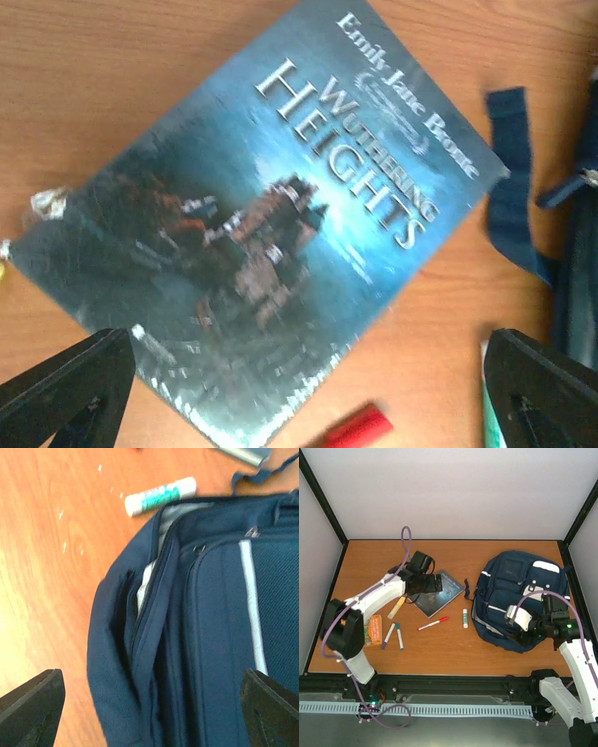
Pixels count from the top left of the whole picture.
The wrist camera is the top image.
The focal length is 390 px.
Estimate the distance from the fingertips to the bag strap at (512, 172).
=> 8.0 inches
